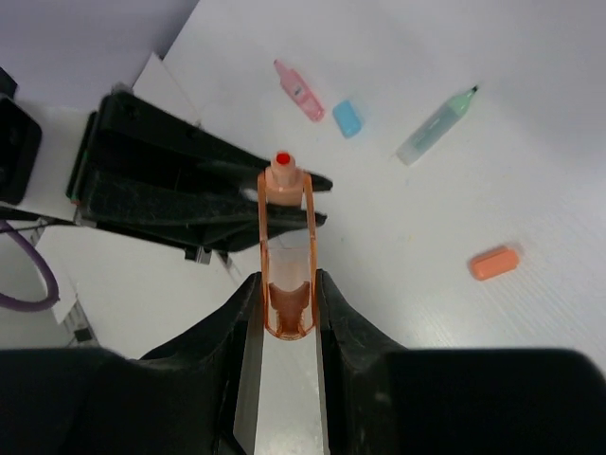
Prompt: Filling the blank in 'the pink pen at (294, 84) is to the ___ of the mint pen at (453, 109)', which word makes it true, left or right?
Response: Left.

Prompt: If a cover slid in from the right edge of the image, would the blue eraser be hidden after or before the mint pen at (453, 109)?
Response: After.

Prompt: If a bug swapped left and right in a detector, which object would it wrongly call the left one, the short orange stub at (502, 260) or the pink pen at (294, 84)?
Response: The short orange stub.

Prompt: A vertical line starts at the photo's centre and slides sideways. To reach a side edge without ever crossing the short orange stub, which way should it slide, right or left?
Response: Left.

